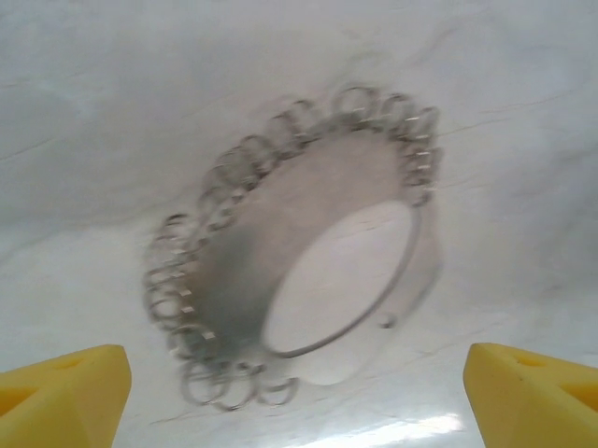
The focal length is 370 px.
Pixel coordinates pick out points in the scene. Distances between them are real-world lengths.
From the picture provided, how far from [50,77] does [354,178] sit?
0.170 metres

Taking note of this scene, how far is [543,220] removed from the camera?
9.01 inches

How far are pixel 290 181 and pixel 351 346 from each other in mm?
99

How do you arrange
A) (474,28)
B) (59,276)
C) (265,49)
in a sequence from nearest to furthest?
(59,276), (265,49), (474,28)

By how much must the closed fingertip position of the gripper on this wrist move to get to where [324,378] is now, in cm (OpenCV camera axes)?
(1.6, 4.9, 10.9)

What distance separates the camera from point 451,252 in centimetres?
21.8

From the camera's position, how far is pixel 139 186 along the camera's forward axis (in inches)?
7.58

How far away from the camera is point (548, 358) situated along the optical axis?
0.078m

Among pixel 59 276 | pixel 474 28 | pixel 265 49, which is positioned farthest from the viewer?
pixel 474 28

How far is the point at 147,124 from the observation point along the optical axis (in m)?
0.195

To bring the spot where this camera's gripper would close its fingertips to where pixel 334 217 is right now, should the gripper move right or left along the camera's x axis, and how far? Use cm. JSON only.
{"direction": "right", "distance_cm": 2.2}

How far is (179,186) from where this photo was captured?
0.196m

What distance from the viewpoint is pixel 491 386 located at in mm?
83

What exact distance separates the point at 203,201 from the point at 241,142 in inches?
1.52

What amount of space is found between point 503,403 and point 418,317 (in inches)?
5.38

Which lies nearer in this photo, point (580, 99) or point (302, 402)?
point (302, 402)

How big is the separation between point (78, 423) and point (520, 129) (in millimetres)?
265

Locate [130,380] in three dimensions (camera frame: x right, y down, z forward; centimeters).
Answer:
(-4.4, 4.1, 9.7)

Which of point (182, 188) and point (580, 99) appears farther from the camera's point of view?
point (580, 99)

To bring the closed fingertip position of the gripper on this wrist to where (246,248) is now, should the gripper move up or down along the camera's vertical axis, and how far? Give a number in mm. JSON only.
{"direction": "up", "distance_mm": 22}

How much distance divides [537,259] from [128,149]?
0.250 m

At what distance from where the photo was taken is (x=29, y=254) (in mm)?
182

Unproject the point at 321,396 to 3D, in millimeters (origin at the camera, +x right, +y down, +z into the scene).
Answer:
(15, 94, 201)

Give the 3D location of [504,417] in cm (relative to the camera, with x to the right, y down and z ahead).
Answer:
(4.6, 4.2, 7.9)

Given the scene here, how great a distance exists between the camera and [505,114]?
0.753 feet

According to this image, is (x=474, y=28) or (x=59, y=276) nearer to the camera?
(x=59, y=276)

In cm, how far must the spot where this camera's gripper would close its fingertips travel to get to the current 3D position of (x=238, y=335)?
10.9
